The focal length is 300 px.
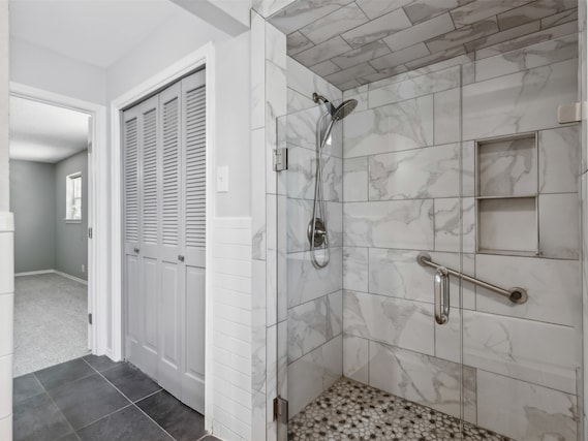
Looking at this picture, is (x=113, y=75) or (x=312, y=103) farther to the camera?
(x=113, y=75)

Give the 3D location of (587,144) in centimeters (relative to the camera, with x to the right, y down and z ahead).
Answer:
(77, -20, 77)

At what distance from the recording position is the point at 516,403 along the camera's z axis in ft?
4.33

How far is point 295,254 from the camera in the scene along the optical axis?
1527 millimetres

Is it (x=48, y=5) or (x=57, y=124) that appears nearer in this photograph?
(x=48, y=5)

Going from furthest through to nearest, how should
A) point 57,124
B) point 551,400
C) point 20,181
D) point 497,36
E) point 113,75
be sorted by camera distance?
1. point 20,181
2. point 57,124
3. point 113,75
4. point 497,36
5. point 551,400

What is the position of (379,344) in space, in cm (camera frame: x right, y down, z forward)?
(47, 68, 162)

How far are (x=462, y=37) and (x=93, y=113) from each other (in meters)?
2.74

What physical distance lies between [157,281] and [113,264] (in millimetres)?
586

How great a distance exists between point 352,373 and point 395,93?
1.45m

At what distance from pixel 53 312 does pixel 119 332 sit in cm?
210

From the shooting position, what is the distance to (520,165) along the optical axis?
131 cm

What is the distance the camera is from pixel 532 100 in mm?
1299

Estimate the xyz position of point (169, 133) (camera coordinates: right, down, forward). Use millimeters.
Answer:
(-861, -604, 2088)

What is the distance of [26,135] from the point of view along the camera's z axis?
491cm

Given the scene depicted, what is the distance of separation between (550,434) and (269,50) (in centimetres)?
207

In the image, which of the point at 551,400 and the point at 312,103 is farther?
the point at 312,103

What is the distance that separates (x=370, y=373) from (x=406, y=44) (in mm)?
1778

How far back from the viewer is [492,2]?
4.16 feet

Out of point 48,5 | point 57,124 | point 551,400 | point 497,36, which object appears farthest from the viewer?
point 57,124

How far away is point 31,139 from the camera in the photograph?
16.8 ft

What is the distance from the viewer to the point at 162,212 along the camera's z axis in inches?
84.2

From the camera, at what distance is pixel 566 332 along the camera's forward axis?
120cm
